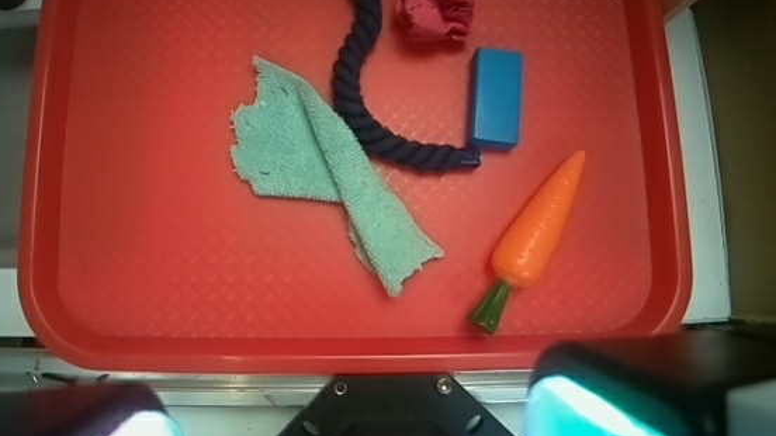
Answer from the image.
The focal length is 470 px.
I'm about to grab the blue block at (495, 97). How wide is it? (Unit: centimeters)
3.3 centimeters
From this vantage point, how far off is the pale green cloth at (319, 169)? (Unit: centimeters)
30.4 centimeters
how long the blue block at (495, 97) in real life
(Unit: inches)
2.7 inches
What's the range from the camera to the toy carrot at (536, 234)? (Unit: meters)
0.290 meters
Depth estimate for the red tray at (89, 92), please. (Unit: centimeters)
31.1 centimeters
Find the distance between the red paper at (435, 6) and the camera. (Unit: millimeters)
302 millimeters
